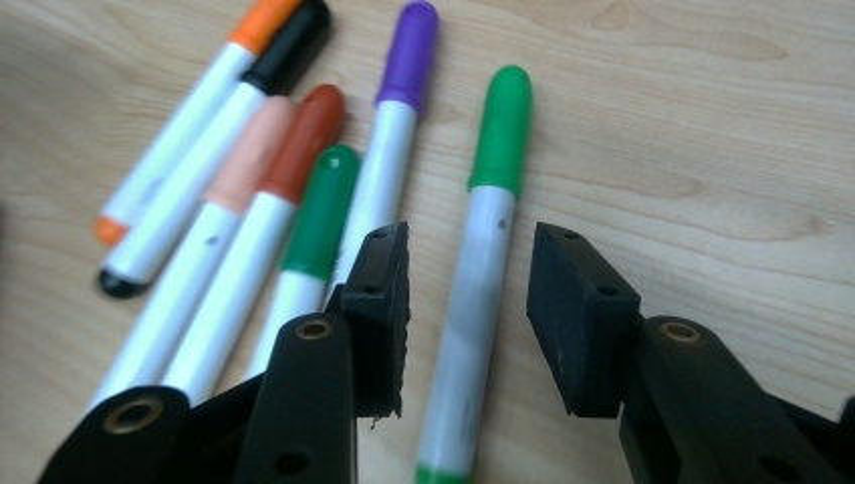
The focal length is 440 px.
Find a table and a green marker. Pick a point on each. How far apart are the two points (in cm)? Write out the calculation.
Table: pixel (706, 130), depth ≈ 14.5 cm
Green marker: pixel (482, 251), depth ≈ 13.3 cm
Gap across the image ≈ 8.6 cm
Depth gap = 14.5 - 13.3 = 1.2 cm
Total distance = sqrt(gap across the image^2 + depth gap^2) = sqrt(8.6^2 + 1.2^2) = 8.7 cm
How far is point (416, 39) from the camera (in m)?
0.157
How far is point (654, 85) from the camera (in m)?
0.153
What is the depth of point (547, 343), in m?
0.092
